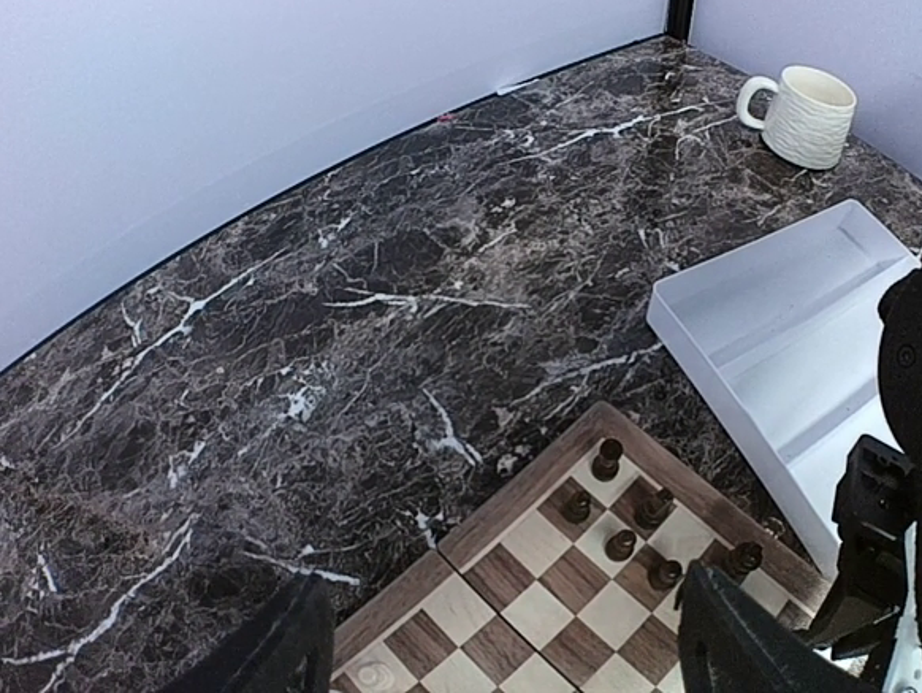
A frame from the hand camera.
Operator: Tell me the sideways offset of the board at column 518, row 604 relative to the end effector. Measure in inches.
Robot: From here, 0.4 in to the right.
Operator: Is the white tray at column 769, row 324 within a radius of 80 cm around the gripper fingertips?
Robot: yes
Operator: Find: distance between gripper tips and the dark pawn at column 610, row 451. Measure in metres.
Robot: It measures 0.224 m.
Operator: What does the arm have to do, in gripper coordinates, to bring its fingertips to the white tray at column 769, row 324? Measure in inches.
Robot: Go 8.6 in to the right, 3.2 in down and 11.9 in forward.
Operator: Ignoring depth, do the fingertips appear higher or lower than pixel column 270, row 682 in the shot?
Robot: The fingertips are higher in the shot.
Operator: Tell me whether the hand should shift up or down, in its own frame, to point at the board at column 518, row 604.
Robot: In gripper coordinates, pointing straight at the board at column 518, row 604 requires the gripper to move down.
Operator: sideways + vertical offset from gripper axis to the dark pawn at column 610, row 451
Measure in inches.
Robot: Aligning the claw with the dark pawn at column 610, row 451 in the gripper frame takes 2.6 in to the right and 4.3 in down.
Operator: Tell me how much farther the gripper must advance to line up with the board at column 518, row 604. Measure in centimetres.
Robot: Roughly 12.0 cm.
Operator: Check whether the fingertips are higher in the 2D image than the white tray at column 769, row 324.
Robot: No.
